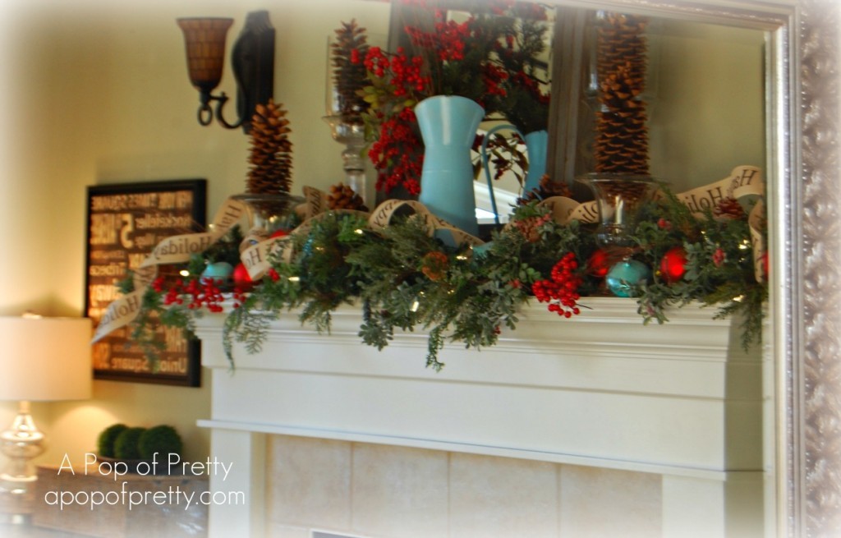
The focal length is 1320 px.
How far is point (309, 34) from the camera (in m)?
2.72
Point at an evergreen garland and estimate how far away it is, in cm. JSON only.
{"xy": [479, 278], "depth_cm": 243.9}
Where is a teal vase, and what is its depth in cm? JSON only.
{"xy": [448, 157], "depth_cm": 264.5}
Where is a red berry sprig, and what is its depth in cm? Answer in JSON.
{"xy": [195, 294], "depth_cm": 270.4}
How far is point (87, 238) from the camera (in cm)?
237.7
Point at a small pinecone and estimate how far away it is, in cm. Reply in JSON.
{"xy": [349, 69], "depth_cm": 276.0}
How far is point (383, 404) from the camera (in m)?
2.72
